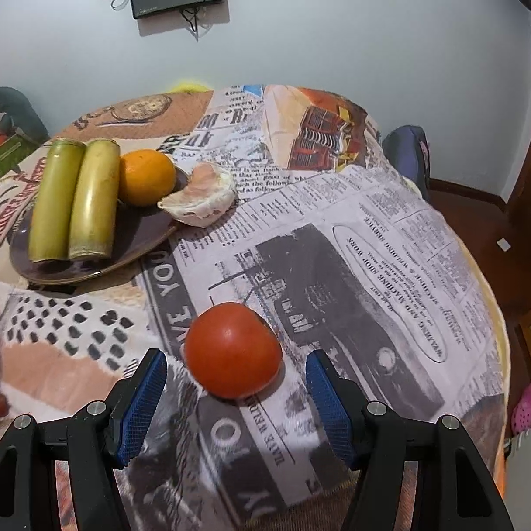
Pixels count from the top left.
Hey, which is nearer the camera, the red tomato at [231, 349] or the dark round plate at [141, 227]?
the red tomato
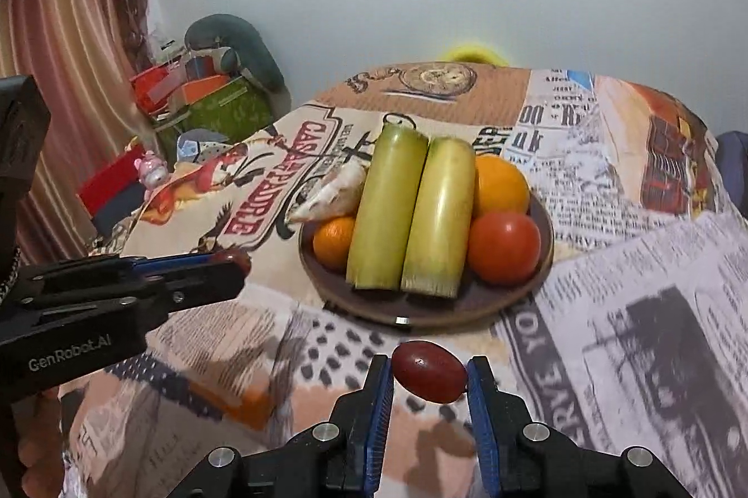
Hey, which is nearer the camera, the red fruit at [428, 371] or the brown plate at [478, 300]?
the red fruit
